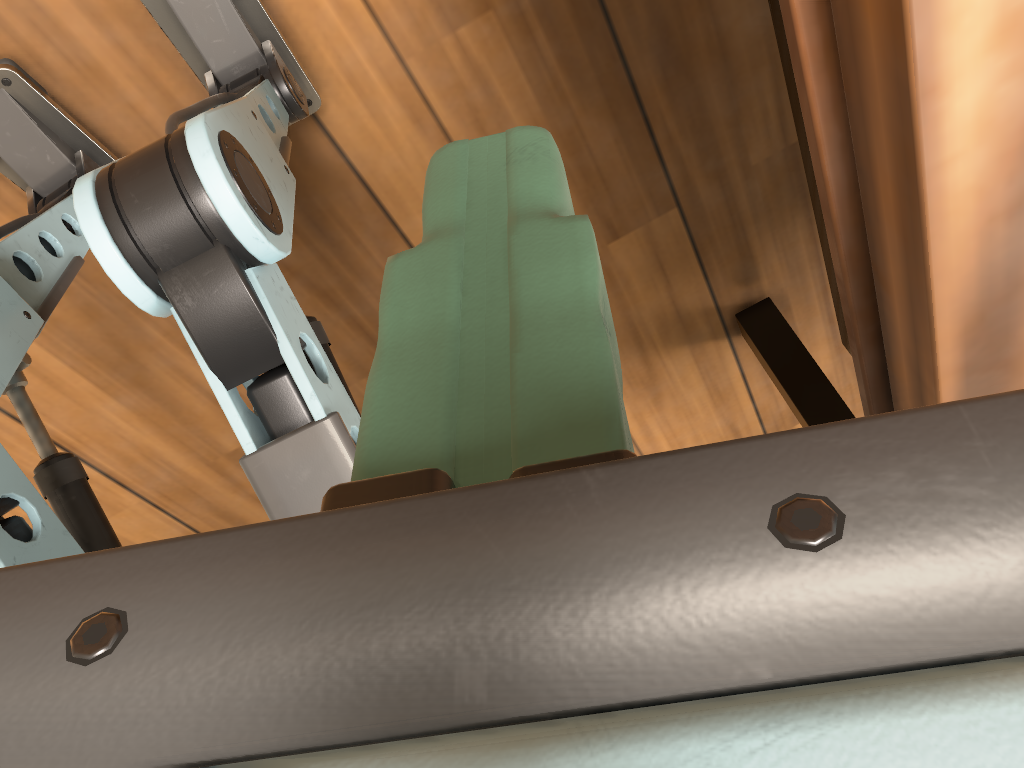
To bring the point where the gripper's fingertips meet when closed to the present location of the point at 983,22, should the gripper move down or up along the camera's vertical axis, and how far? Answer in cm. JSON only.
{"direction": "up", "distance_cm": 5.5}

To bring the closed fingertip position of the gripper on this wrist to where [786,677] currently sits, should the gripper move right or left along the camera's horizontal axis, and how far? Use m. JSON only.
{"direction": "right", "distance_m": 0.017}

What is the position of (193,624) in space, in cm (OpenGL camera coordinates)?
(-2.3, -1.7, -6.6)

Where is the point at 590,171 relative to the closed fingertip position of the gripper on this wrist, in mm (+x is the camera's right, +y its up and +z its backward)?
(100, 236, -1017)

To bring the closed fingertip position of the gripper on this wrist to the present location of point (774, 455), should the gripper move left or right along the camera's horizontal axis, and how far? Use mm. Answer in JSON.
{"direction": "right", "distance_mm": 20}

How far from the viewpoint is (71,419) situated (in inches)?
47.74

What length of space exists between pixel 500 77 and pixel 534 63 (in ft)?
0.135

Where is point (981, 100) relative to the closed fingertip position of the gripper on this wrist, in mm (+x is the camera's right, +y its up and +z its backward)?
(123, 42, -90)

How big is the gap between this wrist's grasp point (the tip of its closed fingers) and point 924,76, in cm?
13.7

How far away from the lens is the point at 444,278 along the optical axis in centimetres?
11.4

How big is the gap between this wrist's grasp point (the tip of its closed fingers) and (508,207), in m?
0.026

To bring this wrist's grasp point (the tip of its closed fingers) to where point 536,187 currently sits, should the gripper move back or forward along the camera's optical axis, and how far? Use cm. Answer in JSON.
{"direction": "back", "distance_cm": 2.3}

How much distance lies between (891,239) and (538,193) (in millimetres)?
214

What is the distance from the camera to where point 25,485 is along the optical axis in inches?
24.14

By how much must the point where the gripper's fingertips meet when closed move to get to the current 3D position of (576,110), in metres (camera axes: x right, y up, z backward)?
(0.078, 0.292, -0.945)

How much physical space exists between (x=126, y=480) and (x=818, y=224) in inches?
39.59

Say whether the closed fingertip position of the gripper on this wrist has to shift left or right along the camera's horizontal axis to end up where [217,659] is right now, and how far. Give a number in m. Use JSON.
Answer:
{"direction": "left", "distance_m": 0.019}

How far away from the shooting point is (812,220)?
4.431 ft

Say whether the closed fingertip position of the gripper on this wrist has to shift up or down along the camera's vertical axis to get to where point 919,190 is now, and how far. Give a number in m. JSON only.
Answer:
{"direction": "up", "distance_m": 0.023}

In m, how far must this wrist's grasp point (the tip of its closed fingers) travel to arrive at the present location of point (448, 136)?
0.957
